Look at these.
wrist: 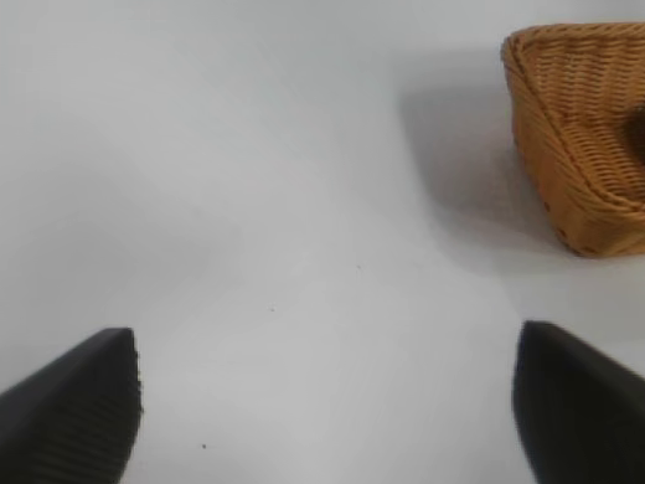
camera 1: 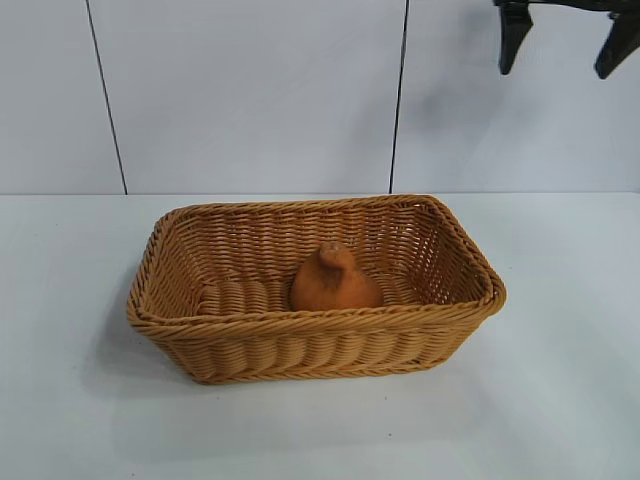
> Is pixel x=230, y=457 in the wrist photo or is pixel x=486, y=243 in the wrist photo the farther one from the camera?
It's pixel x=486, y=243 in the wrist photo.
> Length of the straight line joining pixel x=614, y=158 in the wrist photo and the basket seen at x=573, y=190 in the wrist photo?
0.137 meters
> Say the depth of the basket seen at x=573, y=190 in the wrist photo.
Depth: 0.400 meters.
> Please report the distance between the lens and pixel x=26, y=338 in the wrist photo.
That's 0.403 meters.
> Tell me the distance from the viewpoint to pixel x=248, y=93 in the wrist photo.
Close to 0.559 meters.
